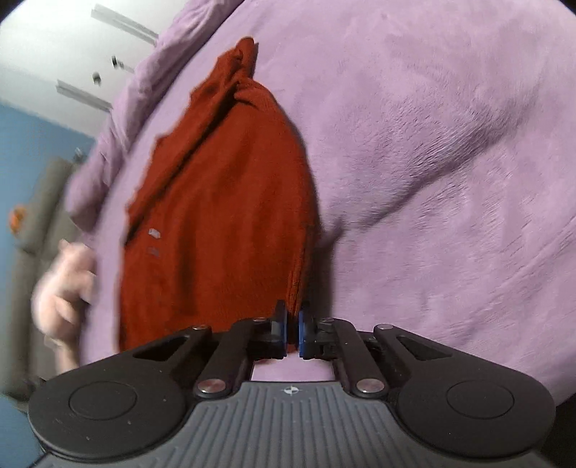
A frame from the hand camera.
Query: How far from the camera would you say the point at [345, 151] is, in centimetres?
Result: Estimated at 17 centimetres.
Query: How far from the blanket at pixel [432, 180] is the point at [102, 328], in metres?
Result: About 0.79 metres.
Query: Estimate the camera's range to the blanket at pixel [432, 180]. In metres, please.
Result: I'd say 0.13 metres.
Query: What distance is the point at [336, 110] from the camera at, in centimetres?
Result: It's roughly 17 centimetres from the lens.
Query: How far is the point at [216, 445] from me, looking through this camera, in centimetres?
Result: Looks like 4 centimetres.
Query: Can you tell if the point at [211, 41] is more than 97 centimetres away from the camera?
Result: No
